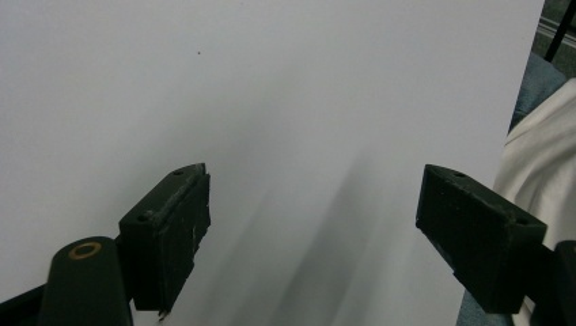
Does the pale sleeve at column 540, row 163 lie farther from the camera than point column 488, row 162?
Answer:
Yes
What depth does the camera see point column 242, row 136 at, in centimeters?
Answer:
Somewhere near 15.2 centimeters.
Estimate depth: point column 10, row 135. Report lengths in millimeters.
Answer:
Approximately 143 millimeters.
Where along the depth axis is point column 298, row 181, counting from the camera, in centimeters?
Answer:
Point column 298, row 181 sits about 14.6 centimeters away.
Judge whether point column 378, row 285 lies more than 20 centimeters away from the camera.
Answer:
No
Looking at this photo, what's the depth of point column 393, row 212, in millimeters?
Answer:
It's about 144 millimeters away.
